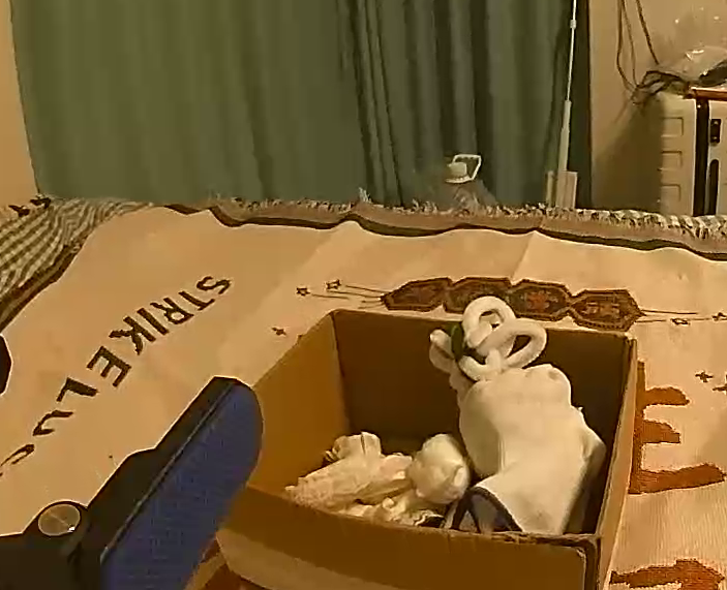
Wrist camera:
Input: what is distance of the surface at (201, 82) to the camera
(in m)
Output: around 1.608 m
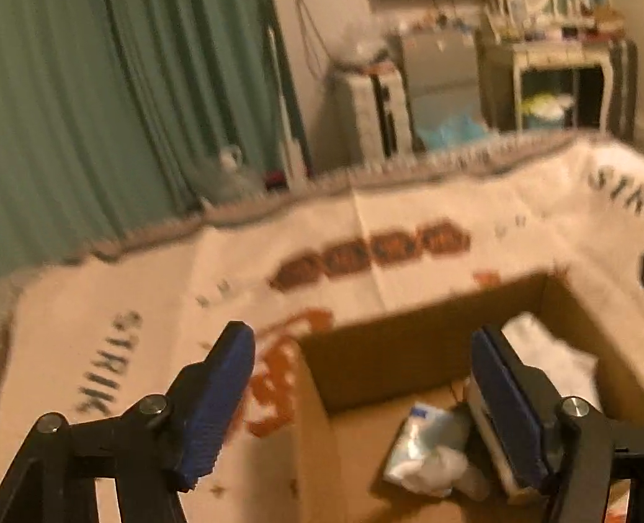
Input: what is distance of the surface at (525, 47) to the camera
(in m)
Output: around 1.530 m
